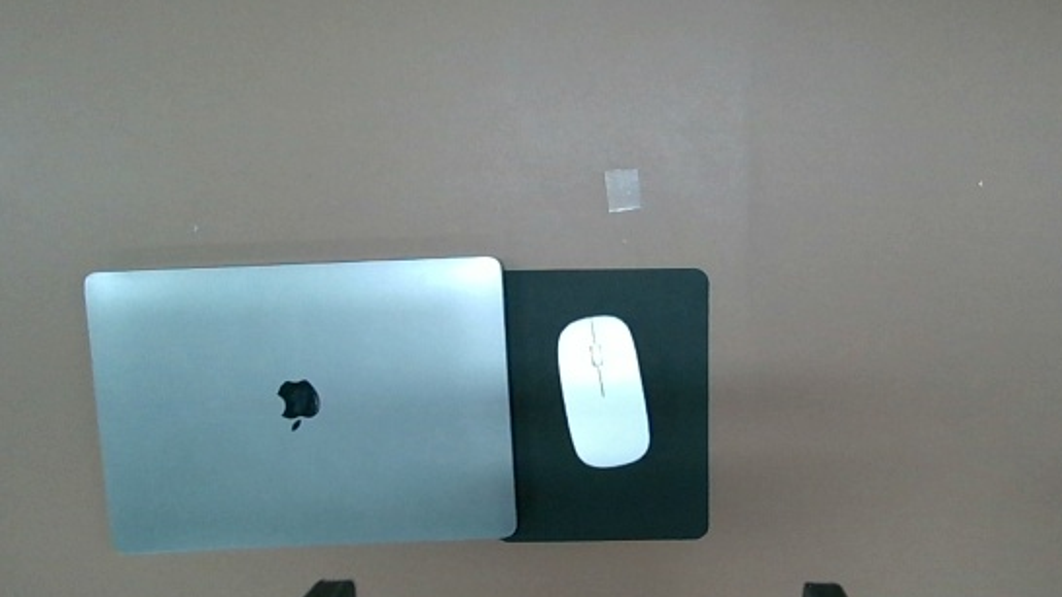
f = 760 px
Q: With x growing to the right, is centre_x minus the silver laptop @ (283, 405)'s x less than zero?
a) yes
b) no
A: b
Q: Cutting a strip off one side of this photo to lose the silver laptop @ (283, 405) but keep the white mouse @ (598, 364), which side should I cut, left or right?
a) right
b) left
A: b
